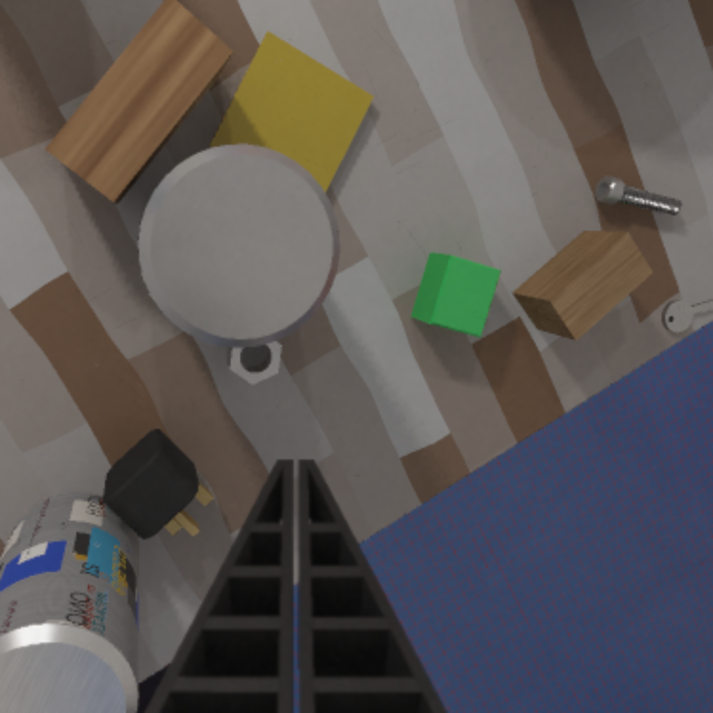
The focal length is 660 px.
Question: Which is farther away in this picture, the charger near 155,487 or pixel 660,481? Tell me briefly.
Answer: Pixel 660,481 sits farther back.

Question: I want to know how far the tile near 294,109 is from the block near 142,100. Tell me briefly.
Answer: I'd say 0.090m.

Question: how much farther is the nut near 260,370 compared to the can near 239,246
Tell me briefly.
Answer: It's 0.114m farther away.

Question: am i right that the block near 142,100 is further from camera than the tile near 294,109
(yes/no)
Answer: No

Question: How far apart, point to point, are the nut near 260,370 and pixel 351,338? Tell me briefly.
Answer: About 0.056m, straight-line.

